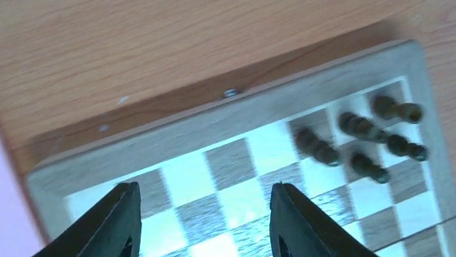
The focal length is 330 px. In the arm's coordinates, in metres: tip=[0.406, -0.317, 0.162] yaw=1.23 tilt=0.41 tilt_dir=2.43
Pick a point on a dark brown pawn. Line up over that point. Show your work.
Dark brown pawn: pixel (386, 108)
Where the gripper would land: (177, 127)
Error right in the image ≈ 0.142 m
Error up in the image ≈ 0.011 m
Image right, in the arm's axes = (cos(yaw), sin(yaw)) = (cos(1.23), sin(1.23)) = (0.334, 0.942)
Image up, in the arm's axes = (-sin(yaw), cos(yaw)) = (-0.942, 0.334)
Move = error right * image right + error up * image up = 0.142 * (0.334, 0.942) + 0.011 * (-0.942, 0.334) = (0.037, 0.137) m
Goal = tip + move = (0.406, -0.317) + (0.037, 0.137) = (0.443, -0.180) m
Length of the move = sqrt(0.037^2 + 0.137^2) = 0.142 m
Lined up to begin with (within 0.02 m)? 0.142 >= 0.02, so no
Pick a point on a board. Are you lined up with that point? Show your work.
Board: pixel (206, 167)
Where the gripper would land: (177, 127)
Error right in the image ≈ 0.020 m
Error up in the image ≈ -0.028 m
Image right, in the arm's axes = (cos(yaw), sin(yaw)) = (cos(1.23), sin(1.23)) = (0.334, 0.942)
Image up, in the arm's axes = (-sin(yaw), cos(yaw)) = (-0.942, 0.334)
Move = error right * image right + error up * image up = 0.020 * (0.334, 0.942) + (-0.028) * (-0.942, 0.334) = (0.033, 0.009) m
Goal = tip + move = (0.406, -0.317) + (0.033, 0.009) = (0.439, -0.308) m
Length of the move = sqrt(0.033^2 + 0.009^2) = 0.034 m
Lined up (within 0.02 m)? 0.034 >= 0.02, so no
